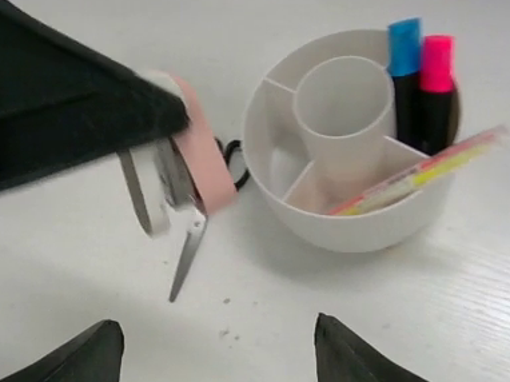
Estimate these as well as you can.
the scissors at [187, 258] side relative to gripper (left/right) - left
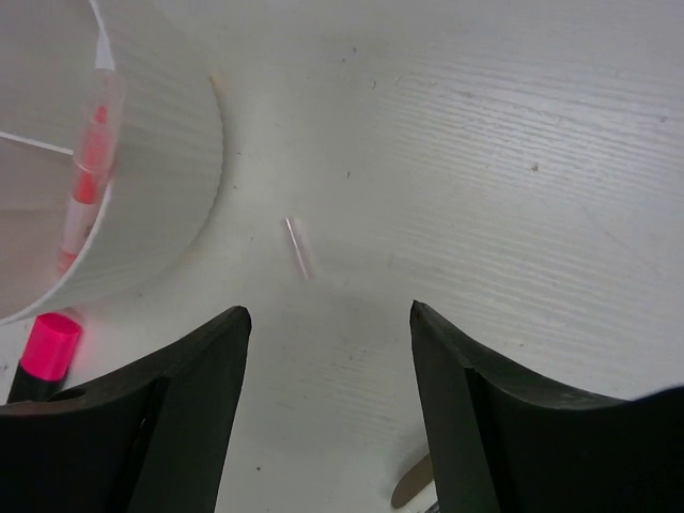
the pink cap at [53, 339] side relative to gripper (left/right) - left
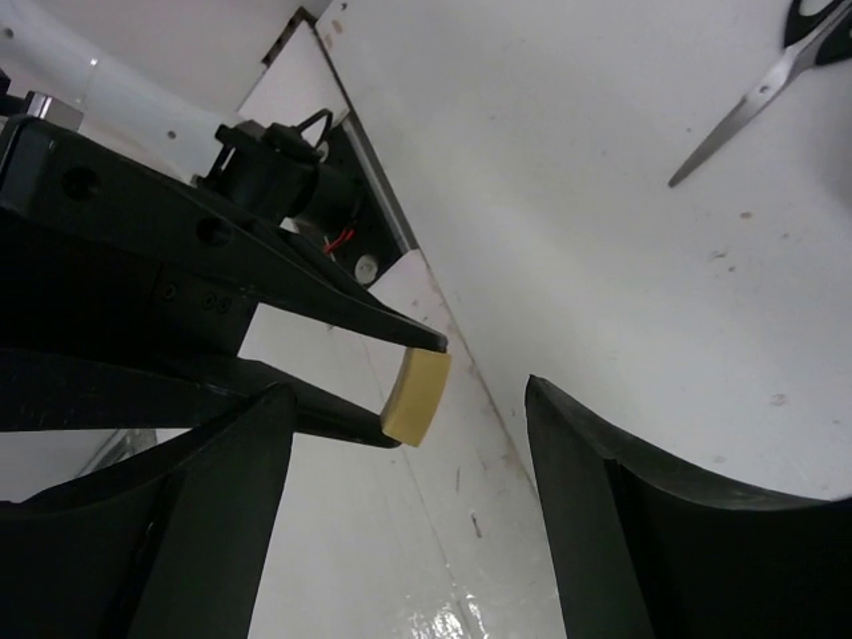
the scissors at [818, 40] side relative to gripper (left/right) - right
